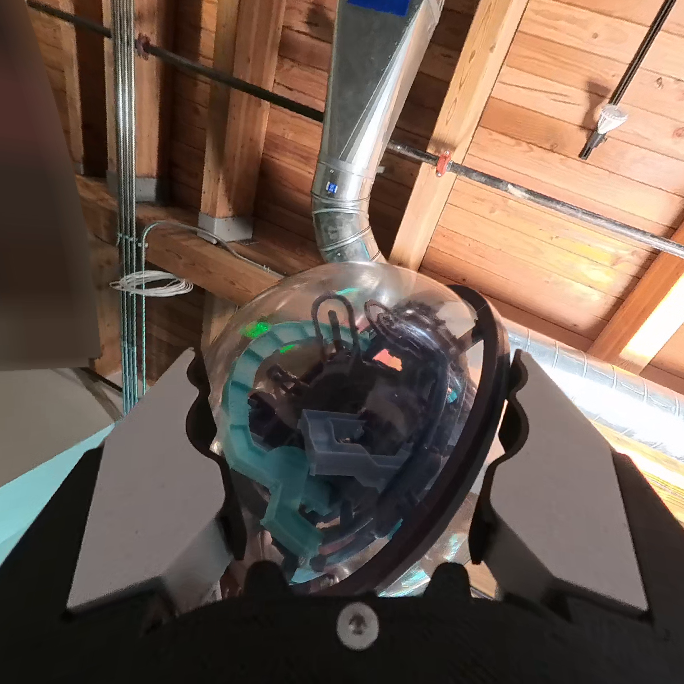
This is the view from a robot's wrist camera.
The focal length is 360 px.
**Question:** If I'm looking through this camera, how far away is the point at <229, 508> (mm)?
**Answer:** 69 millimetres.

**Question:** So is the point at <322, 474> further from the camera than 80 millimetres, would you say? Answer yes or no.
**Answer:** Yes.

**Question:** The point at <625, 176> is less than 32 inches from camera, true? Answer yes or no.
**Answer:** No.

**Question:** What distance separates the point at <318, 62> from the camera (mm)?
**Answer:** 2223 millimetres.

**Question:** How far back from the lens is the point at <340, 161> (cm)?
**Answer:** 153.0 centimetres.

